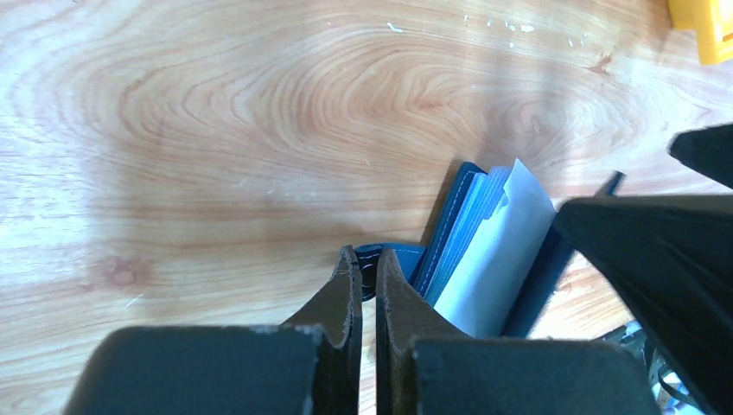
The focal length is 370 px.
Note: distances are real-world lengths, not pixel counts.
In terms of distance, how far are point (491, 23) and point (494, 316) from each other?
0.460 feet

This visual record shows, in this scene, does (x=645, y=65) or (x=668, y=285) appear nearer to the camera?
(x=668, y=285)

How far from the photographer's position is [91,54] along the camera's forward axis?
9.6 centimetres

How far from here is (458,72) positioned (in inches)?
6.43

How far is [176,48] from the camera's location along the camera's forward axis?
0.106m

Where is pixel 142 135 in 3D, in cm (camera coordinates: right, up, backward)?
(-6.6, 2.2, -10.6)

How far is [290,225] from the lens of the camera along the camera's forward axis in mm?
137

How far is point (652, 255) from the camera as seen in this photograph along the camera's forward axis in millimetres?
116

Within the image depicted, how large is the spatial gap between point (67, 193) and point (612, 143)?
28.7cm

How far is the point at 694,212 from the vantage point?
0.100 m

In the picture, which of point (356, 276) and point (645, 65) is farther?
point (645, 65)

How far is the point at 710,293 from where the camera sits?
0.105 m

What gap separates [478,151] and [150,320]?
15.1 cm

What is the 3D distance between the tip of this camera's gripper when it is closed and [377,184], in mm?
29

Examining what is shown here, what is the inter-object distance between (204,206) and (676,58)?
0.331 m

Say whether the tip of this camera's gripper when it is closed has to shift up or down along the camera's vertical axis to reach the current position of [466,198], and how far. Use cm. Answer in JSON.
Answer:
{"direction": "up", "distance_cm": 2.3}

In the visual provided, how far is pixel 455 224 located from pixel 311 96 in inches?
3.31

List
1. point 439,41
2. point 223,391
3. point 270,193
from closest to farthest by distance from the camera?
point 223,391 < point 270,193 < point 439,41

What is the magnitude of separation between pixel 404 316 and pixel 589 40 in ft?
0.685

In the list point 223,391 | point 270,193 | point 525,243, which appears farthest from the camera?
point 525,243

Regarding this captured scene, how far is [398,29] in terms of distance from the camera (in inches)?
5.63

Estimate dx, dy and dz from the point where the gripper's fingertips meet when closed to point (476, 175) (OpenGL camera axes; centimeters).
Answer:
(4.8, 3.4, -2.0)

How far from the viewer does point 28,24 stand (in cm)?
8.9

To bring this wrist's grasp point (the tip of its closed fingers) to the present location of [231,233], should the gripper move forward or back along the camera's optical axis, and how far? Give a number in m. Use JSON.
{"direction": "back", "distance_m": 0.023}

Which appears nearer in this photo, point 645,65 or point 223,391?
point 223,391

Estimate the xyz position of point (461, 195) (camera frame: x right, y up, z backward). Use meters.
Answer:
(0.040, 0.007, -0.171)

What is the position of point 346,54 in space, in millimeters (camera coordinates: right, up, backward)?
(-10, 56, -134)
